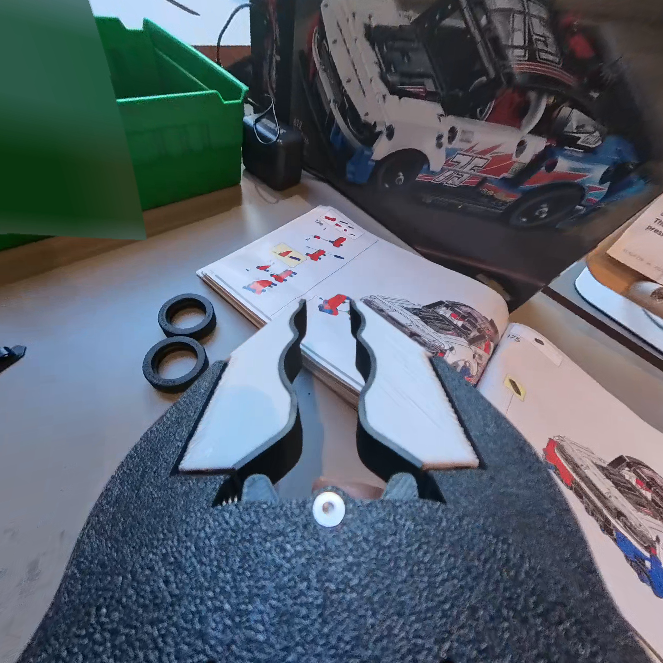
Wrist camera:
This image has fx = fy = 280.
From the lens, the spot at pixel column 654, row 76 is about 17.0 cm away.
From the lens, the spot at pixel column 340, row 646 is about 3.7 cm away.
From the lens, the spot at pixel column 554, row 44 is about 19.1 cm away.
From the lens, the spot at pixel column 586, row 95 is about 19.3 cm away.
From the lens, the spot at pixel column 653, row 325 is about 35.4 cm away.
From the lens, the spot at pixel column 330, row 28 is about 28.6 cm away.
